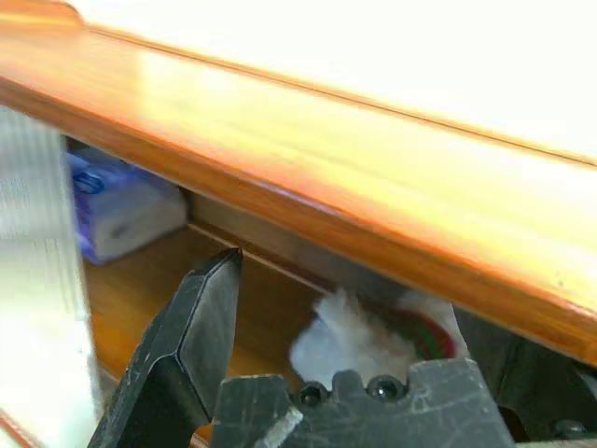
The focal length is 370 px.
Could you estimate how far point 468,336 is from the camera?
(a) 9.7 centimeters (b) 13.9 centimeters
Answer:
(a) 9.7 centimeters
Kindly provide the distance between point 535,164 and point 497,271.
(a) 11.9 centimeters (b) 7.2 centimeters
Answer:
(b) 7.2 centimeters
camera to point 519,320 distance pls
(a) 7.3 centimeters (b) 20.4 centimeters (c) 12.2 centimeters
Answer:
(a) 7.3 centimeters
Please estimate how far point 468,336 lies from point 481,271.
(a) 12.2 centimeters (b) 3.3 centimeters (c) 6.3 centimeters
Answer:
(b) 3.3 centimeters
Seen from the camera, which is farther off, point 535,164 or point 489,377?
(a) point 535,164 (b) point 489,377
Answer:
(a) point 535,164
the depth at point 481,271?
(a) 7.3 centimeters (b) 31.6 centimeters (c) 15.2 centimeters (d) 65.9 centimeters
Answer:
(a) 7.3 centimeters
I want to know how far point 525,306 is from the camera.
(a) 11.1 centimeters (b) 7.1 centimeters (c) 27.0 centimeters (d) 17.3 centimeters
Answer:
(b) 7.1 centimeters
What's the distance from my viewpoint to point 497,271?
(a) 3.8 centimeters (b) 26.8 centimeters (c) 13.9 centimeters (d) 7.2 centimeters
Answer:
(d) 7.2 centimeters
